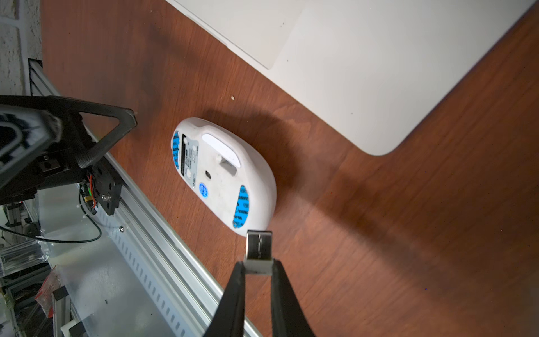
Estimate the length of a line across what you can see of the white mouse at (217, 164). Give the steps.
Real size: about 10.1 cm
Edges: (178, 124), (271, 218)
Size in pixels = sqrt((271 - 178)^2 + (218 - 124)^2) = 132 px
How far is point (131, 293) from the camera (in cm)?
31.3
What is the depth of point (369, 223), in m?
0.119
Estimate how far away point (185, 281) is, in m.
0.232
